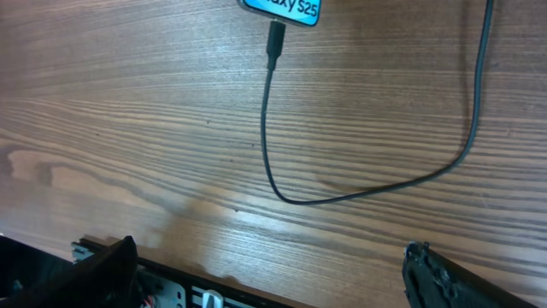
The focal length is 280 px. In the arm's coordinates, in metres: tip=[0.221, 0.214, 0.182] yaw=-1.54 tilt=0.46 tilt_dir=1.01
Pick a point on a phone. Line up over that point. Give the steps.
Phone: at (297, 12)
Spot straight below the gripper: (346, 156)
Error right in the picture ≈ -0.033 m
Error up in the picture ≈ 0.117 m
Picture right, in the arm's axes = (cos(yaw), sin(yaw)) = (cos(-1.54), sin(-1.54)) = (0.031, -1.000)
Picture up, in the arm's axes = (-sin(yaw), cos(yaw)) = (1.000, 0.031)
Move = error right × picture right + error up × picture up = -0.033 × (0.031, -1.000) + 0.117 × (1.000, 0.031) = (0.116, 0.037) m
Goal = tip + move = (0.221, 0.214) + (0.116, 0.037) = (0.337, 0.251) m
Distance to move = √(0.116² + 0.037²) = 0.122 m
Lined up to begin with (within 0.02 m)? 0.122 ≥ 0.02, so no
